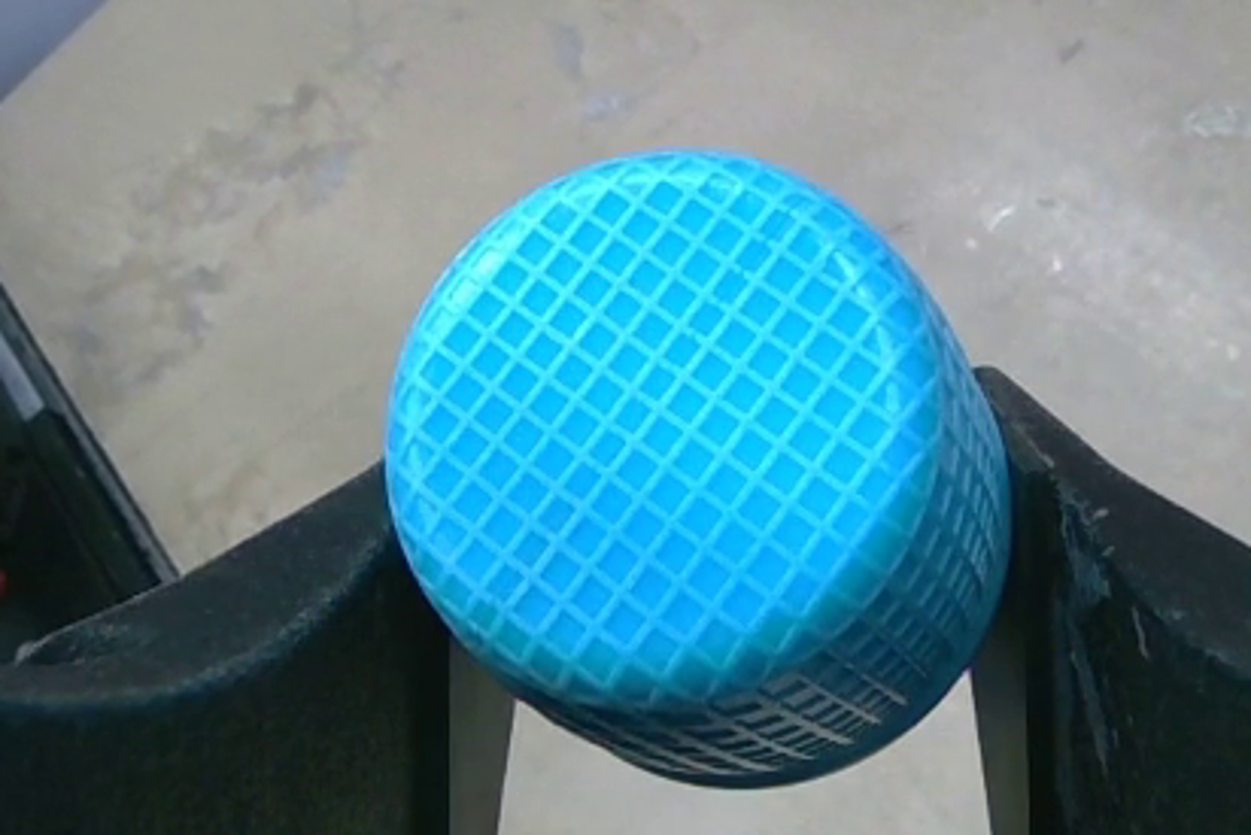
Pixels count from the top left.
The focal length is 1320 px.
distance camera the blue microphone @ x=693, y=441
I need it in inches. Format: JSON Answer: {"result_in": 3.3}
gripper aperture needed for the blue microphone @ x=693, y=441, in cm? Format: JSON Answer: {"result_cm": 4.7}
